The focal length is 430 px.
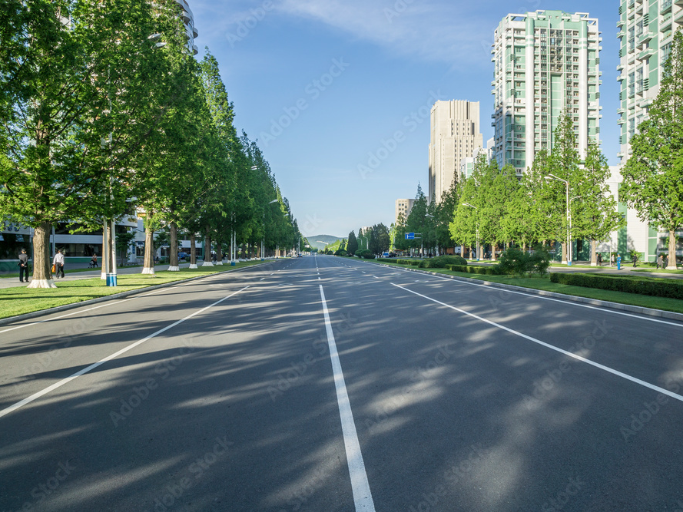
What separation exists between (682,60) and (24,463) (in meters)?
48.1

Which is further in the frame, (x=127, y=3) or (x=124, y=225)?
(x=124, y=225)

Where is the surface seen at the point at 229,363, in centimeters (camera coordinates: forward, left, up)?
(673, 175, -168)

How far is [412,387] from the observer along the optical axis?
18.0 feet

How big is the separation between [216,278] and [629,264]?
46130 millimetres

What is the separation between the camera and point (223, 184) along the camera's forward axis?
39036 millimetres

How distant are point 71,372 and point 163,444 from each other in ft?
10.8

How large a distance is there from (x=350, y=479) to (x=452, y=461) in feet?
2.92

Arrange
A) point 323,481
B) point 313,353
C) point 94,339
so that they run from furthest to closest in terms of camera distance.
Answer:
point 94,339, point 313,353, point 323,481

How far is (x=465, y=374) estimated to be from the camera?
6.05 meters

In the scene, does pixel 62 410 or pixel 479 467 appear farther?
pixel 62 410

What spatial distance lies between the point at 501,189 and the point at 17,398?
6359cm

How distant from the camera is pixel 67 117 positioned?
59.7ft

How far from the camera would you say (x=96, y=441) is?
4005 mm

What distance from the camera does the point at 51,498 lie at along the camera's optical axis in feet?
10.2

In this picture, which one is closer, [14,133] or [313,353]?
[313,353]

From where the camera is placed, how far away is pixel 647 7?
2057 inches

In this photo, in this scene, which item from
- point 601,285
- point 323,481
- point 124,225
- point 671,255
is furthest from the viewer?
point 124,225

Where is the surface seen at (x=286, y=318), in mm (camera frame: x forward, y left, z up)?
(11371, 1462, -1649)

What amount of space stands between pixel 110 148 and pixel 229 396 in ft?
59.7

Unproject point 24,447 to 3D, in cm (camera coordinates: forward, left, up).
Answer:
(389, 284, -172)

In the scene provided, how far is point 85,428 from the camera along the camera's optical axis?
14.1 feet

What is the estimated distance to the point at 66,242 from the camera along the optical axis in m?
64.2
